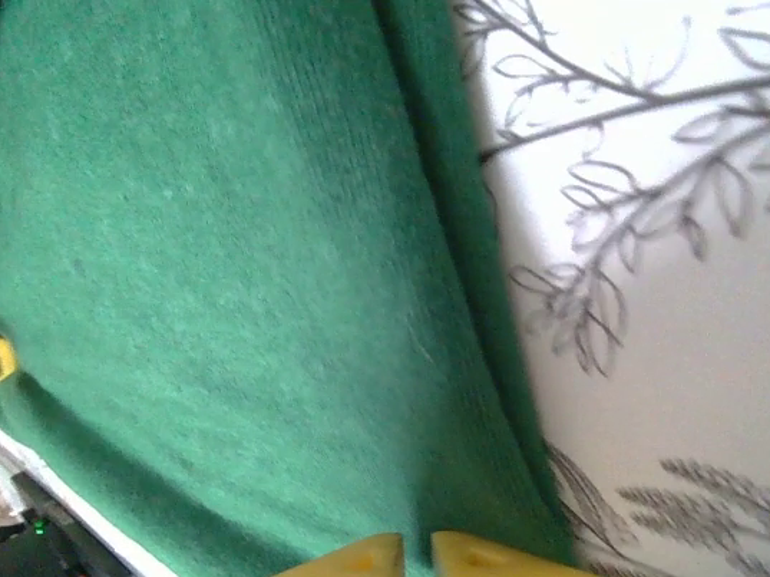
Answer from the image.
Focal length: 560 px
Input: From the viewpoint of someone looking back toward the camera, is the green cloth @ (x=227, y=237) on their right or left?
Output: right
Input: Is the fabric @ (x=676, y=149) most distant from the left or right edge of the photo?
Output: left
